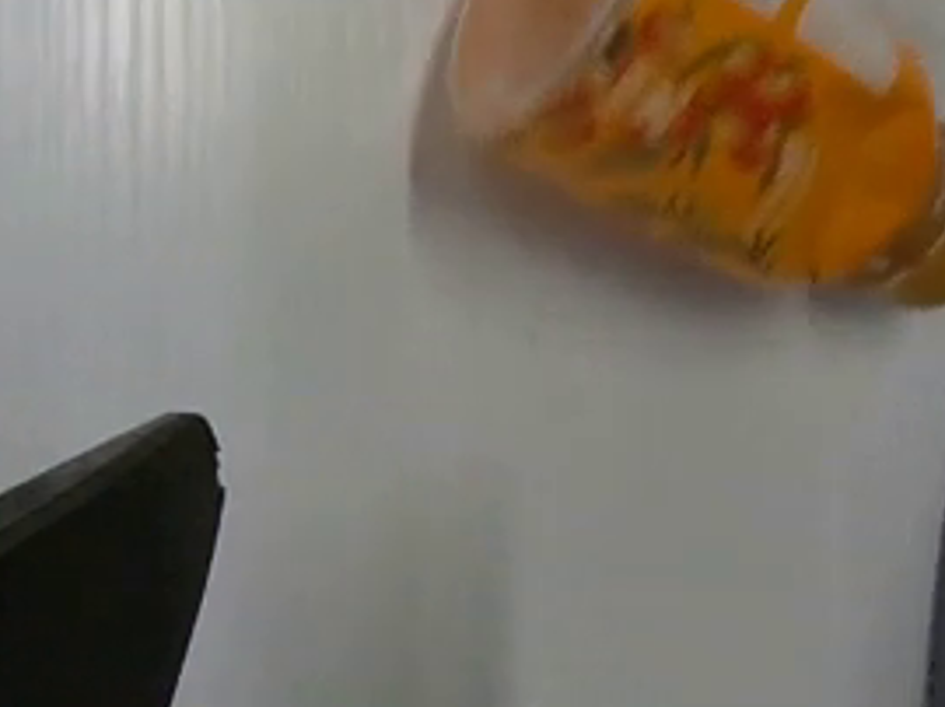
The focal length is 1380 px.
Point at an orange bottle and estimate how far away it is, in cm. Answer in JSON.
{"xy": [645, 57], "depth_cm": 22.8}
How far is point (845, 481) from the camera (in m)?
0.324
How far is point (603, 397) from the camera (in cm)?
29.6
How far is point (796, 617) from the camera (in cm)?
31.9
